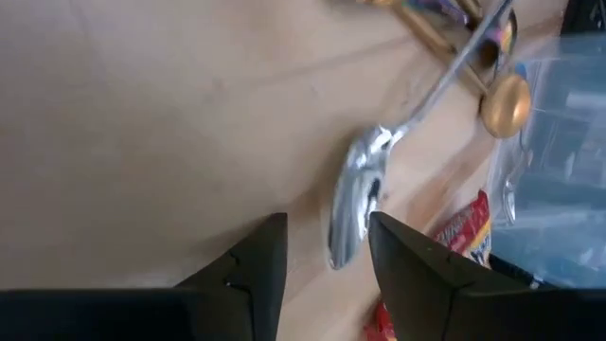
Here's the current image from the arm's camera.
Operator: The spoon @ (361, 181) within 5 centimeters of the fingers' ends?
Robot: yes
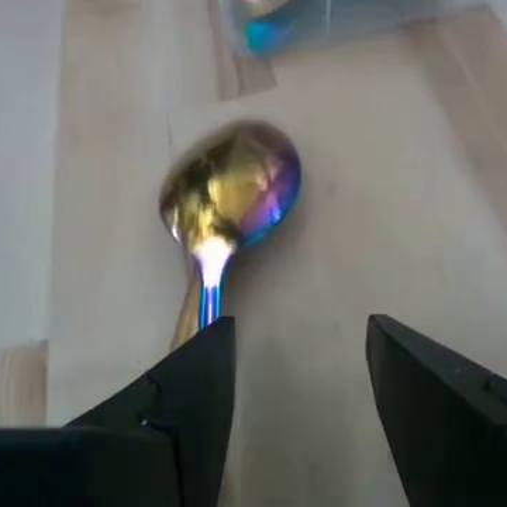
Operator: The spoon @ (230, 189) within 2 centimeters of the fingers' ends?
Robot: no
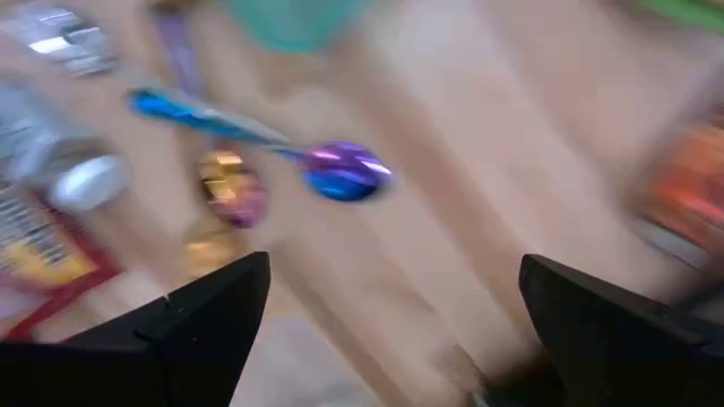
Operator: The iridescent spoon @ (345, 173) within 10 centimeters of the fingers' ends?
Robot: no
